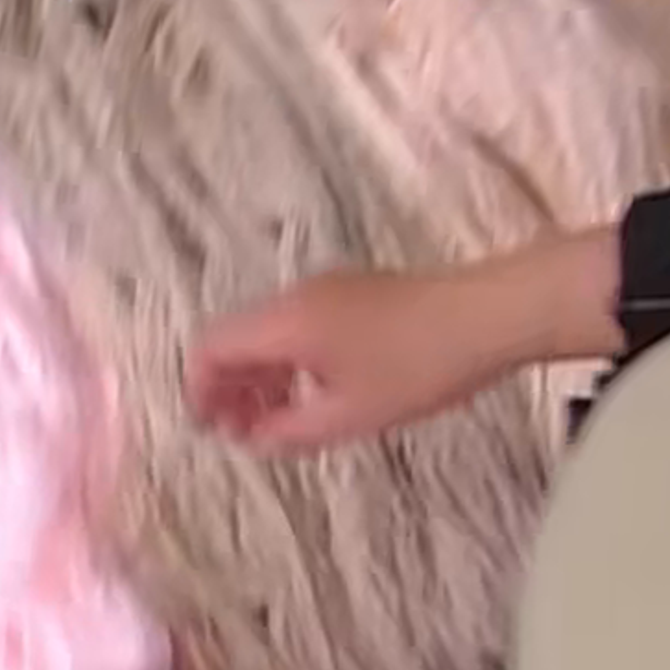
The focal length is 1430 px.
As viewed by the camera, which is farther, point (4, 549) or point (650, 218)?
point (4, 549)

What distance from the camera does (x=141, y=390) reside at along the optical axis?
0.762m

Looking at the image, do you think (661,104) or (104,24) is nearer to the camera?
(661,104)

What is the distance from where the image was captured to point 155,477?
0.725 meters

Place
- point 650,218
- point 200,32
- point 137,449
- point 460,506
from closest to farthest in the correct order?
point 650,218, point 460,506, point 137,449, point 200,32

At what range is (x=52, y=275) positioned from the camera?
793 mm

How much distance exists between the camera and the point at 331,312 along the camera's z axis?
57.0cm

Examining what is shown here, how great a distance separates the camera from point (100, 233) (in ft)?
2.607

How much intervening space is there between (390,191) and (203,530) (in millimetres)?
217

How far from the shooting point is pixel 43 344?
77.4 cm

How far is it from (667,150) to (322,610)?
301mm

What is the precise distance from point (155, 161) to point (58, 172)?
0.056m

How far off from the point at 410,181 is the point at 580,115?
0.318 ft

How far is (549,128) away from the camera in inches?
30.69

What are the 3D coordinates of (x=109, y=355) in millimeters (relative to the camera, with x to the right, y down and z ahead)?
(-122, 11, 772)

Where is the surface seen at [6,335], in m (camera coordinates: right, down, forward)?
(-0.179, 0.000, 0.774)

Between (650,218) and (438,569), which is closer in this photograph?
(650,218)

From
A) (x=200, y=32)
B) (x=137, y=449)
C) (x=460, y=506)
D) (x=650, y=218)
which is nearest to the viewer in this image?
(x=650, y=218)

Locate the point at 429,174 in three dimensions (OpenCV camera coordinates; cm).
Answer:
(5.1, -8.7, 79.1)

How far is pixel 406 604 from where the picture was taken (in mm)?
687

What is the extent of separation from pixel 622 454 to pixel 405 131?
1.511ft

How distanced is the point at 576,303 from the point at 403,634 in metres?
0.216

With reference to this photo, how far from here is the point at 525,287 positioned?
542 mm
